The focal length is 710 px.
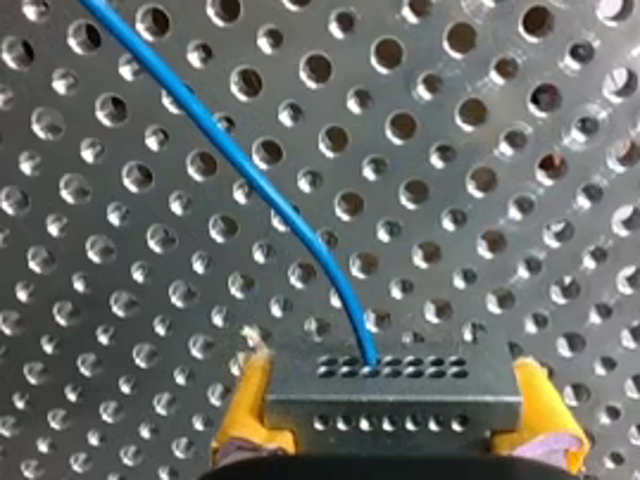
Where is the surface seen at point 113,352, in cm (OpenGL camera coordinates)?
(-7.0, -3.8, -24.8)

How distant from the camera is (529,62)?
0.192 meters

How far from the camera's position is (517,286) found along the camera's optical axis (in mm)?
219

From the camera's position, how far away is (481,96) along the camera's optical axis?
7.77 inches

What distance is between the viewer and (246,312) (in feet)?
0.771

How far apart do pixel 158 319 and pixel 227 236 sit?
3.9cm

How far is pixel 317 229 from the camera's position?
220 millimetres

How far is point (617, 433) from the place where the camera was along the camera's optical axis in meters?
0.237

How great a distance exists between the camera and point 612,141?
198 mm

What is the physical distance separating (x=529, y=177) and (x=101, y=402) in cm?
16.5

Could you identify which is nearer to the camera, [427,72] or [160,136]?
[427,72]

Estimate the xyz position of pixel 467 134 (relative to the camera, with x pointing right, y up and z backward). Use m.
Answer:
(0.042, 0.030, -0.202)

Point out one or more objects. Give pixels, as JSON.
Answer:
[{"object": "thin blue cable", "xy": [234, 160]}, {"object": "grey connector", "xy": [388, 390]}]

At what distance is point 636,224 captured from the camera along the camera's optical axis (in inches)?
8.19

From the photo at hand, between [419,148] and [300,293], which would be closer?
[419,148]

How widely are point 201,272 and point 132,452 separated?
84 mm

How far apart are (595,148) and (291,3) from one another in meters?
0.093

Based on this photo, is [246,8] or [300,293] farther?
[300,293]
